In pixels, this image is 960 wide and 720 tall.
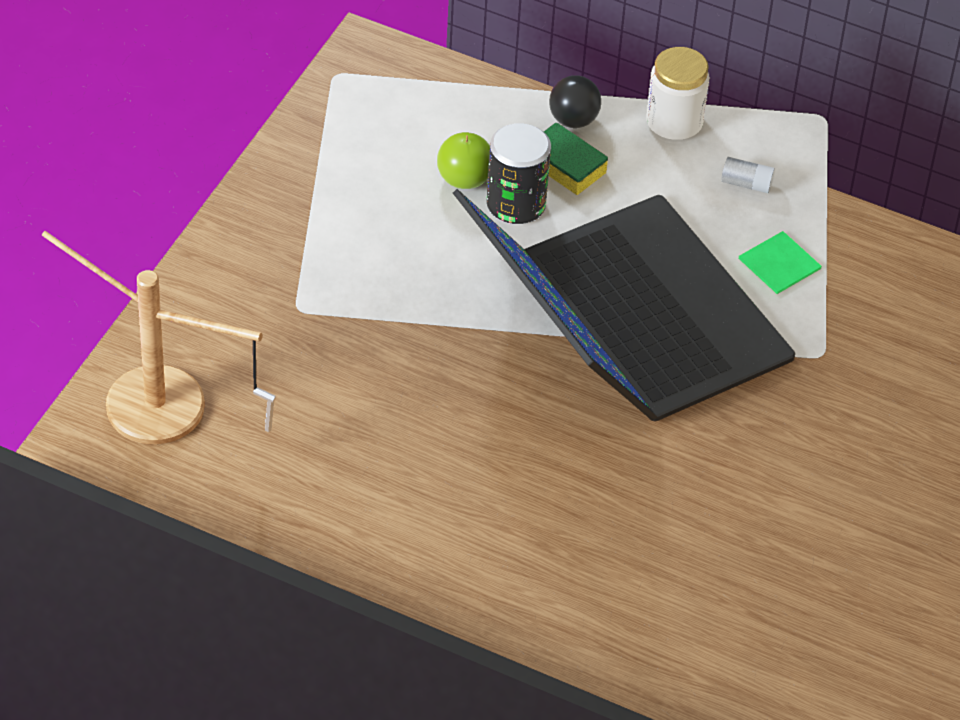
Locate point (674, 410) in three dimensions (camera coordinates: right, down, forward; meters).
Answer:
(0.228, 0.059, 3.552)

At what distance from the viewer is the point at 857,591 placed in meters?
3.403

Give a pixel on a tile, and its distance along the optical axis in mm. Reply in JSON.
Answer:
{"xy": [779, 262], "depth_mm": 3716}

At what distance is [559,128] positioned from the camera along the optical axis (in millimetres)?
3816

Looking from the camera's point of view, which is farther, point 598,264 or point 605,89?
point 605,89

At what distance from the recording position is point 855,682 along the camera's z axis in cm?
332.3

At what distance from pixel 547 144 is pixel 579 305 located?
0.665 feet

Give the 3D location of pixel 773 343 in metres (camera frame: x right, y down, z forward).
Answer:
(0.350, -0.020, 3.621)

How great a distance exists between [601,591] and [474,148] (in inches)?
25.26

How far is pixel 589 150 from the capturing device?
3.794 m

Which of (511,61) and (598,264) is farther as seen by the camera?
(511,61)

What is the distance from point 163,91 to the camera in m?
4.857

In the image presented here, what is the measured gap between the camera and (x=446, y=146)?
374.7 cm

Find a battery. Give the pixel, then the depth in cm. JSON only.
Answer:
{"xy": [748, 174], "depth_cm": 377.9}

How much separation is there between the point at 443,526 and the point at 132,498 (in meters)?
0.354

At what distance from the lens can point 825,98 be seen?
419.1cm

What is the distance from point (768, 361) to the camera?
360.2 centimetres

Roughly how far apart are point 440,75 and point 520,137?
0.262m

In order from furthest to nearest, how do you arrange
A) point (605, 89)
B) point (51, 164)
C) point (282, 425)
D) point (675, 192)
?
point (51, 164)
point (605, 89)
point (675, 192)
point (282, 425)
